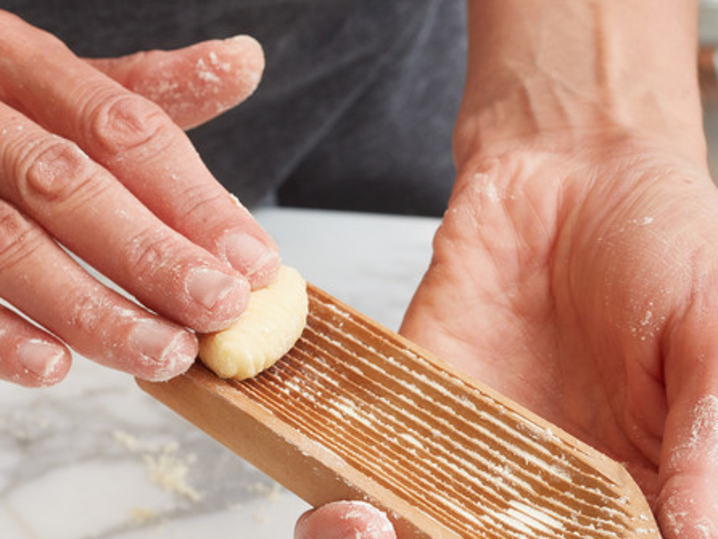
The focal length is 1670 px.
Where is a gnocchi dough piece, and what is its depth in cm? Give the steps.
Location: (259, 330)
Opposite edges: (214, 372), (305, 285)
Span in pixels = sqrt((305 - 214)^2 + (372 - 285)^2) = 126 px
Physical span ≈ 3.0 cm
Depth = focal length * physical span / span in pixels = 1670 * 3.0 / 126 = 39.8 cm
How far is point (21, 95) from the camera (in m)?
0.43
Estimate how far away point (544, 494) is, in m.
0.39
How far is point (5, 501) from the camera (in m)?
0.49
